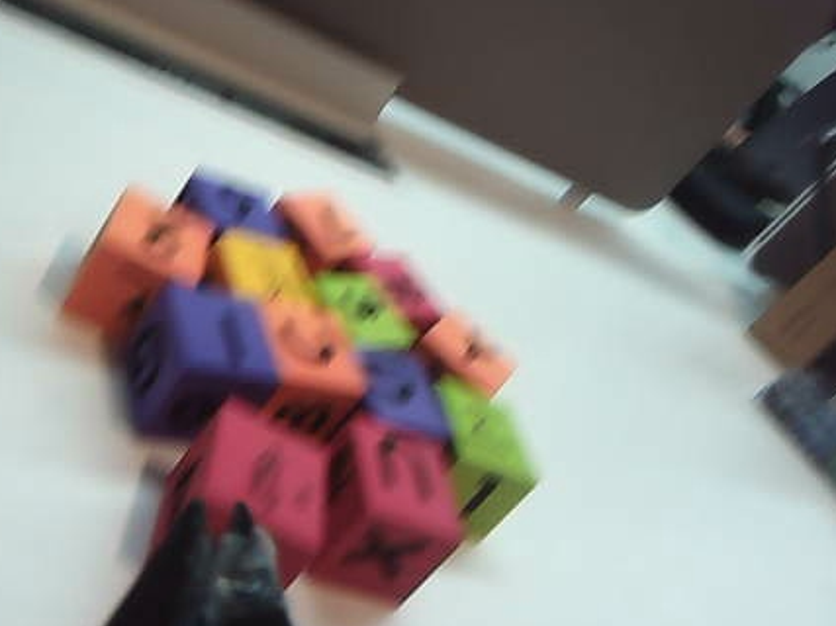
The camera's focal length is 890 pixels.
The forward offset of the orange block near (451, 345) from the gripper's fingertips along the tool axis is thirty-four centimetres.
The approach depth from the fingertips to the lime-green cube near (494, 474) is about twenty-six centimetres.
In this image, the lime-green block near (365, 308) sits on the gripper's right.
